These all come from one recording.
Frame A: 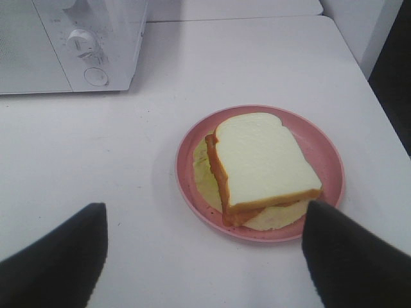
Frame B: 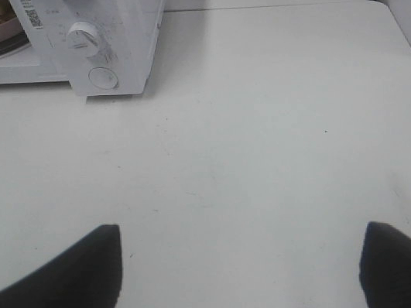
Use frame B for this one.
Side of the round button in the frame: left.
